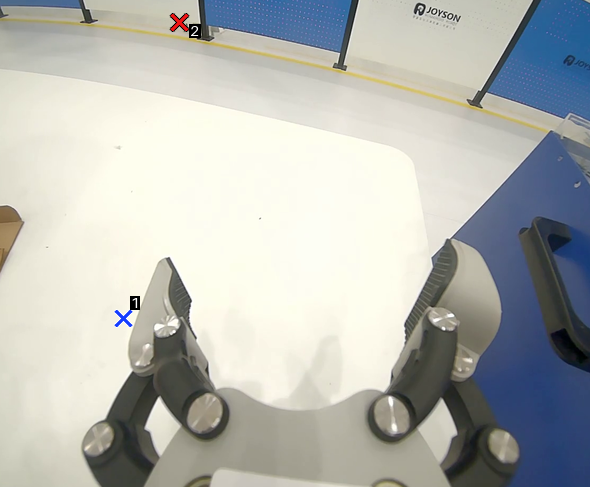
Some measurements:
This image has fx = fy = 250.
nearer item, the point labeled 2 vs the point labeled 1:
point labeled 1
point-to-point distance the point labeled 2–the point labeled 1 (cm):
364
